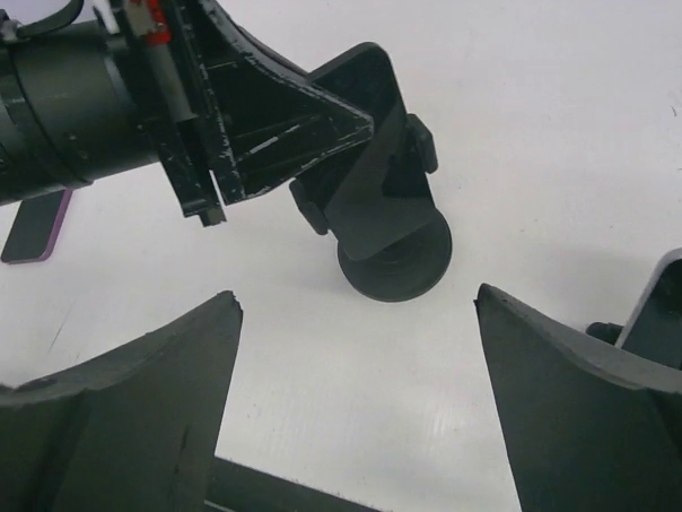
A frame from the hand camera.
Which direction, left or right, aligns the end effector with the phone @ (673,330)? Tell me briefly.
Easy: right.
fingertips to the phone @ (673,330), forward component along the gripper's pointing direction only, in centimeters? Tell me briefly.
Estimated 3.3 cm.
